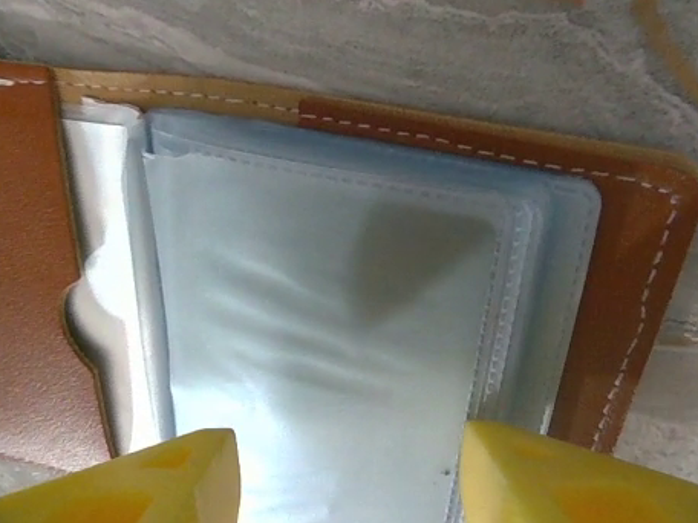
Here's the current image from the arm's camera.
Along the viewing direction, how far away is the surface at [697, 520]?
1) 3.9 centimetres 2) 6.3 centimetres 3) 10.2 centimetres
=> 2
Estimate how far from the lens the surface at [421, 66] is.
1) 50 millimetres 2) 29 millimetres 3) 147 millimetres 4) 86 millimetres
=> 4
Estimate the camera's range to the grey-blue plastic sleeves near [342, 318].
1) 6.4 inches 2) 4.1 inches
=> 2
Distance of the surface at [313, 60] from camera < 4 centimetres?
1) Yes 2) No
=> 2
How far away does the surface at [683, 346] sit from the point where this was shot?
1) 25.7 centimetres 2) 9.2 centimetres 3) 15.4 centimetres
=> 2
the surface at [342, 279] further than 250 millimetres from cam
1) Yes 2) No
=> 2
